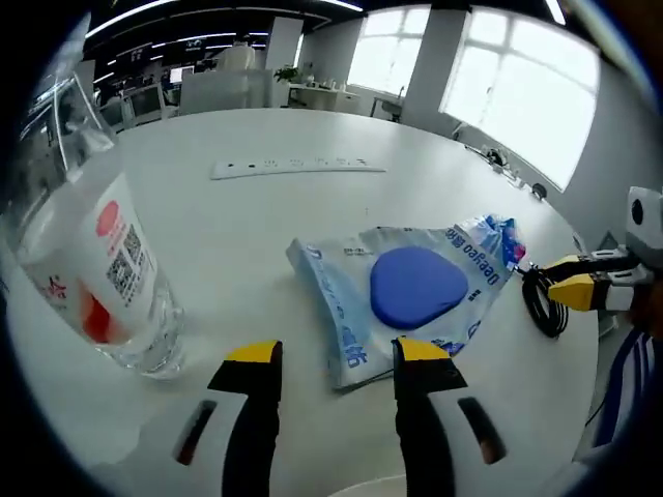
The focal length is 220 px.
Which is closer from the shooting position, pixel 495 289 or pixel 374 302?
pixel 374 302

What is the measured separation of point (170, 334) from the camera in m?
0.079

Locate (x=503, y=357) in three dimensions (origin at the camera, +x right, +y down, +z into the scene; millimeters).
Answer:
(155, 104, 140)

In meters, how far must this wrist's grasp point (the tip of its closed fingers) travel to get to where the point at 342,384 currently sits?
0.034

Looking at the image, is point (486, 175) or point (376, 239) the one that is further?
point (486, 175)

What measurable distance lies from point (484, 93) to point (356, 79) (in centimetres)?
263.7

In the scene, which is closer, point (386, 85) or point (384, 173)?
point (384, 173)

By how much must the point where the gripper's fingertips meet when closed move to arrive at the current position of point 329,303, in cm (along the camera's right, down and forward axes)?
(-0.2, -1.5, 0.6)

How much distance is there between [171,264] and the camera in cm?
14.5

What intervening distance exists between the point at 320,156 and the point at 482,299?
32.8 cm

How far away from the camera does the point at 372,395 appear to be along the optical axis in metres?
0.112

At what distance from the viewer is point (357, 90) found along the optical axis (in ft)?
10.781

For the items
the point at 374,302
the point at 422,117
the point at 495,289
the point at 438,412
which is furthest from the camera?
the point at 422,117

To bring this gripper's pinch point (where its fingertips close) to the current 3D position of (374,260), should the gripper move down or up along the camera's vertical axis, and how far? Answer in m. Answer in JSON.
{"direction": "up", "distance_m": 0.038}

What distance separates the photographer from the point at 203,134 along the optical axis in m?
0.388

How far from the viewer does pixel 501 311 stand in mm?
183

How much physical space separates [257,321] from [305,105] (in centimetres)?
405.0

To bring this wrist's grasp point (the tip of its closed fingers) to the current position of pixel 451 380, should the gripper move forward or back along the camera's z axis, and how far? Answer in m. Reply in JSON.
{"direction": "back", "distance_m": 0.057}

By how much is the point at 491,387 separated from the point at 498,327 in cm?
6.9

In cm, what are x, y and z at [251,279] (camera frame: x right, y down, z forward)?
(-6.6, 2.5, 15.8)

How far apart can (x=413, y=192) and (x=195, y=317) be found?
0.339 m

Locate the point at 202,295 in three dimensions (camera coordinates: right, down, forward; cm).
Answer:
(-9.9, 3.6, 13.6)

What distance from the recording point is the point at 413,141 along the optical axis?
688mm

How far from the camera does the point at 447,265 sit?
198 millimetres

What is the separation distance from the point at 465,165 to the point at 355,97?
294.9cm

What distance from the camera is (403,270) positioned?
0.588ft

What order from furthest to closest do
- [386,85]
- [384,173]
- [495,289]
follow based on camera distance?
[386,85] → [384,173] → [495,289]
